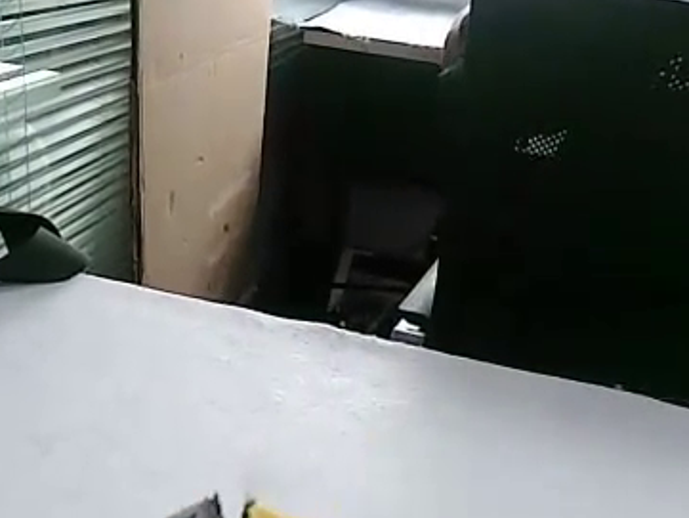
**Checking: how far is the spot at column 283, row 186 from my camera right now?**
171.0 centimetres

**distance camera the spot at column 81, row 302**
49.8 centimetres

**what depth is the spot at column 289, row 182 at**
173.7 centimetres

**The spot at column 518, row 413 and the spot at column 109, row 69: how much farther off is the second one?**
53.1 centimetres

